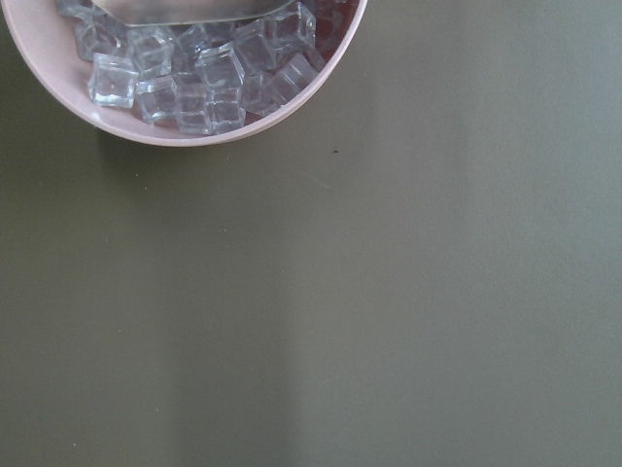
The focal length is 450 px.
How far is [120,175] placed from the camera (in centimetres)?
33.8

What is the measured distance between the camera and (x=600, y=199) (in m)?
0.315

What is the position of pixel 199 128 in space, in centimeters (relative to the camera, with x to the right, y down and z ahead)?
(-7.1, -6.5, 28.4)

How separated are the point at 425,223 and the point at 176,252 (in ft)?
0.606

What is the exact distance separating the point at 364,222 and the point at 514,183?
0.109 m

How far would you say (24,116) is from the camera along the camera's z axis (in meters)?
0.342

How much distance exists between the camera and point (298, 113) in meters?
0.328

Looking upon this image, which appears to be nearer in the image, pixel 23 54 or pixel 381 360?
pixel 23 54

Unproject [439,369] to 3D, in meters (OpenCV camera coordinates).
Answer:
(0.092, 0.099, 0.325)

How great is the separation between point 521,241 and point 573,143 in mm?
78

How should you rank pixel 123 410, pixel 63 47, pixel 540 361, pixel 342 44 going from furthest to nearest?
pixel 123 410 → pixel 540 361 → pixel 63 47 → pixel 342 44

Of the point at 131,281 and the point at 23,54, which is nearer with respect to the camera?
the point at 23,54

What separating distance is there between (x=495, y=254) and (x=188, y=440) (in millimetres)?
266

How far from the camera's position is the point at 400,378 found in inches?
12.90

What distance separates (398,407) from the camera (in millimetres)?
328

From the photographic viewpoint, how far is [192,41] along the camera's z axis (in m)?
0.268

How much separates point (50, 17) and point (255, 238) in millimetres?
188

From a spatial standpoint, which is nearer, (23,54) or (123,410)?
(23,54)

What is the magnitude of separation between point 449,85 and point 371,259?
0.136 meters

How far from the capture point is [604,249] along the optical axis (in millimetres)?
315

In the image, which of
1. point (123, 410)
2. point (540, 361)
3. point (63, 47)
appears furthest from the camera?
point (123, 410)

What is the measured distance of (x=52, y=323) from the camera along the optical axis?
34.5 centimetres

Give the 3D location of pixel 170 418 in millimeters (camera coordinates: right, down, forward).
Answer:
(-107, 142, 341)
